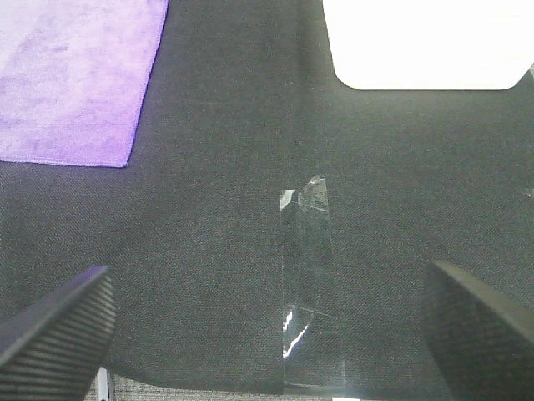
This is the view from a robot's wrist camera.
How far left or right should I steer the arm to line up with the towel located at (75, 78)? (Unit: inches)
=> In the left-right direction, the towel located at (75, 78) is displaced from the claw by 8.1 inches to the left.
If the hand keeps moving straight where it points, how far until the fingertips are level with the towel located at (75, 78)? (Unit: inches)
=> For the fingertips to be even with the towel located at (75, 78), the arm must advance 15.2 inches.
